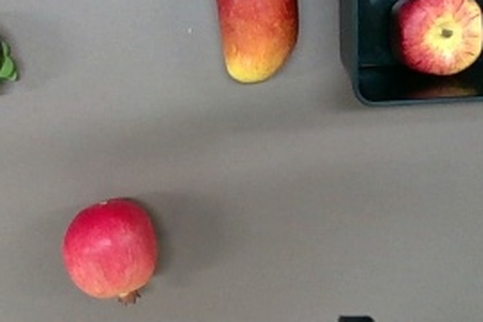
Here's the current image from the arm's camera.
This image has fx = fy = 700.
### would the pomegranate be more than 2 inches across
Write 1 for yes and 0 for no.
1

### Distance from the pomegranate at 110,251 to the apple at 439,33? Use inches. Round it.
12 inches

